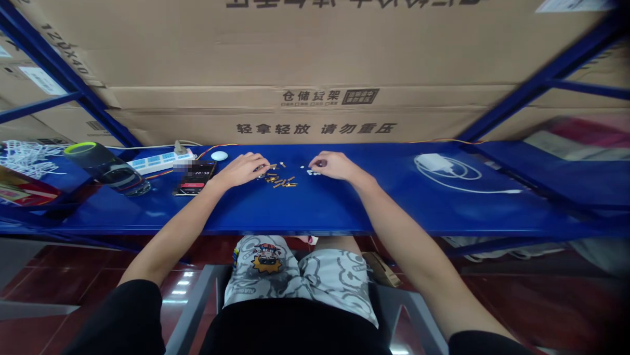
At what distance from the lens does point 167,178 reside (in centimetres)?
36.8

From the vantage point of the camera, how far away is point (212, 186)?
30.4 centimetres

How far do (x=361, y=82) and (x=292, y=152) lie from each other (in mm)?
289

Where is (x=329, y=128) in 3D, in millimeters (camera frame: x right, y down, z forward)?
(42, -202, 554)

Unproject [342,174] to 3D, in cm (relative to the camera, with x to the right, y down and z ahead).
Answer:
(5.7, -1.0, 40.0)

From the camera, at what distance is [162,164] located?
379mm

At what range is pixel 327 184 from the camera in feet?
1.55

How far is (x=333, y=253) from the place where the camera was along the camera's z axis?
1.761ft

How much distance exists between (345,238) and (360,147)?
428 millimetres

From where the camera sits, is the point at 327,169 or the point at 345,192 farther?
the point at 345,192

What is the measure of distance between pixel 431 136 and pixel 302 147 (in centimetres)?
42.5

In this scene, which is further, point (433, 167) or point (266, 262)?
point (433, 167)

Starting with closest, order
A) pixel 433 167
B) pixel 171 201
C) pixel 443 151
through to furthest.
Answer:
pixel 171 201 < pixel 433 167 < pixel 443 151

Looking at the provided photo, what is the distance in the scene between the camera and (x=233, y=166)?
348mm

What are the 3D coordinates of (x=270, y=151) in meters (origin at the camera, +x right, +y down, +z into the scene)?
(-0.152, -0.120, 0.554)

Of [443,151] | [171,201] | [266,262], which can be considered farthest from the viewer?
[443,151]

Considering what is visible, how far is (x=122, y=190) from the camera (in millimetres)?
312

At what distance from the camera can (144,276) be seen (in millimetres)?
189

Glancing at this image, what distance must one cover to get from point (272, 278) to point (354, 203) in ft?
1.16

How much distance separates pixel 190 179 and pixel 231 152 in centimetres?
18.1

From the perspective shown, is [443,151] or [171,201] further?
[443,151]

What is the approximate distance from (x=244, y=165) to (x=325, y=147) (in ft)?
1.20

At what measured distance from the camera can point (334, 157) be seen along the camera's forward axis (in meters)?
0.41
